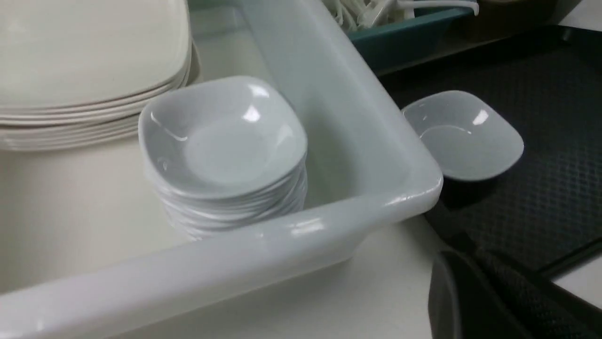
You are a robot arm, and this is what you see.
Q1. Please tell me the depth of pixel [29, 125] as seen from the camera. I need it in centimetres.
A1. It's about 43 cm away.

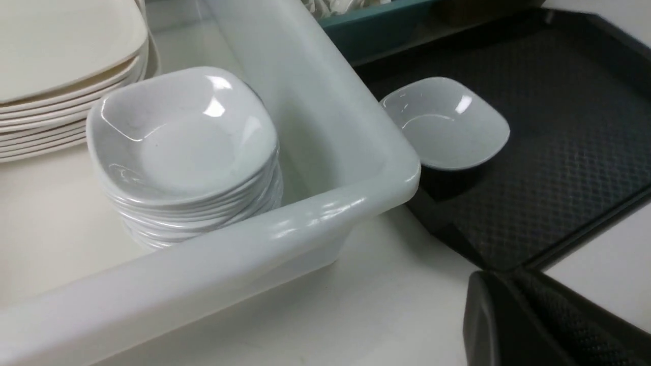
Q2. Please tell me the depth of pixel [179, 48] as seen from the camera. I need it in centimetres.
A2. It's about 58 cm away.

